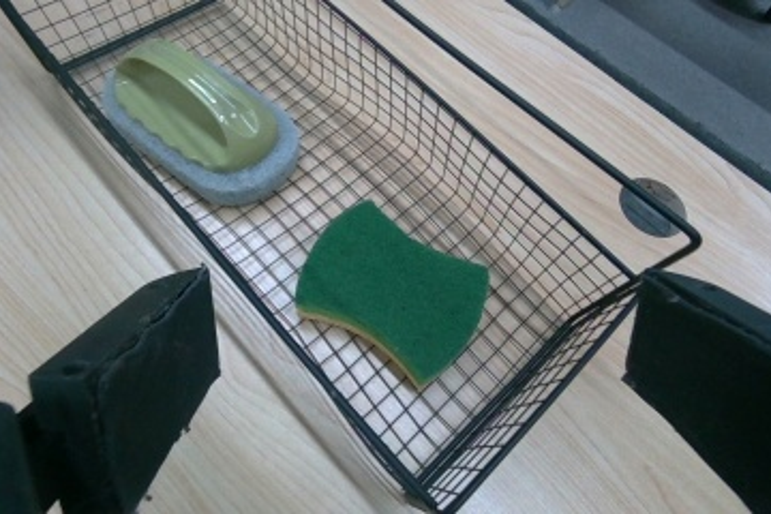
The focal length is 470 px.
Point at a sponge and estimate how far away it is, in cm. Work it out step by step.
Location: (384, 288)
Edge pixels: (315, 244), (470, 339)
Size in the image = sqrt((470 - 315)**2 + (339 - 244)**2) = 182 px
Actual size ~ 10.1 cm
Depth = focal length * actual size / size in the image = 470 * 10.1 / 182 = 26.1 cm
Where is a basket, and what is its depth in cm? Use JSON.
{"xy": [395, 150], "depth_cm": 33.1}
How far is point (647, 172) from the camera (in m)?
0.345
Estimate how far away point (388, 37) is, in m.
0.378
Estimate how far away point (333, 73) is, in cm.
35.6
